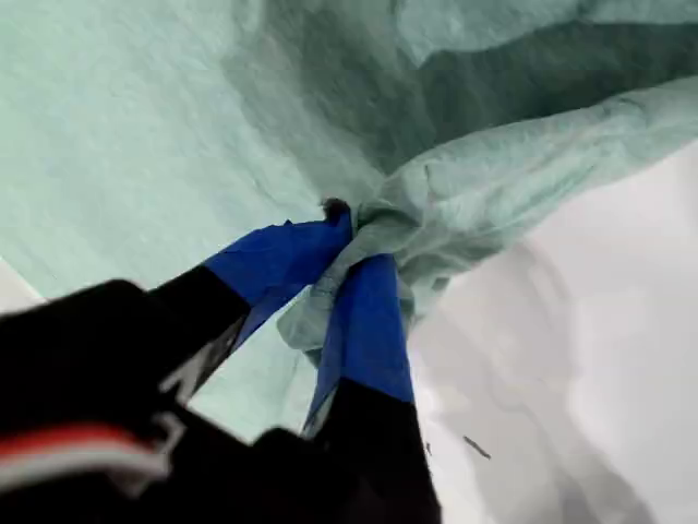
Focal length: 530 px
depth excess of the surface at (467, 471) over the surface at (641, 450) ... 3.8 cm.
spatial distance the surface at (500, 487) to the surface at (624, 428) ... 6.5 cm.
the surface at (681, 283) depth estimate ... 17.0 cm.
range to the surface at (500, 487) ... 24.3 cm.
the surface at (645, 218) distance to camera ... 16.6 cm.
